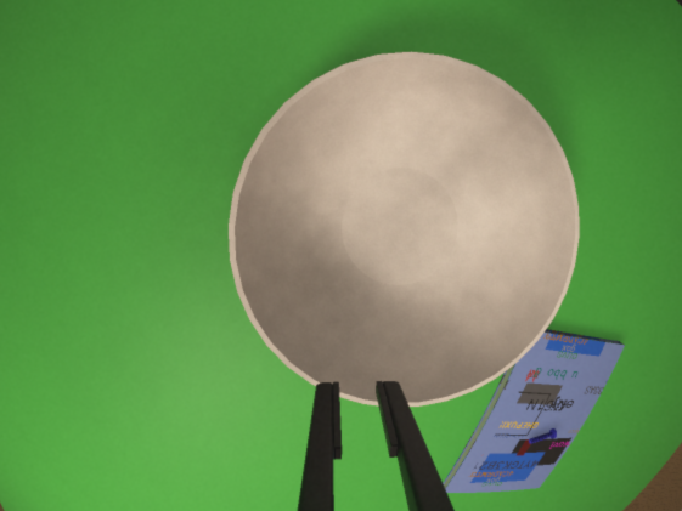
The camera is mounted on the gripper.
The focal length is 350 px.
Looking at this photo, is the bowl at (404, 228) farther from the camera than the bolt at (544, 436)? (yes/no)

no

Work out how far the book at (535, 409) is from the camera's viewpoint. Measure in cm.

It's 24.0 cm away.

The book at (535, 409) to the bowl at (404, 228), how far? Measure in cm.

roughly 19.5 cm

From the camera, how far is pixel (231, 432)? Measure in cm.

Depth: 25.0 cm.

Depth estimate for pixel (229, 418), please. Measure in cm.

Estimated at 24.6 cm.

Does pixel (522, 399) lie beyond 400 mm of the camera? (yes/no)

no

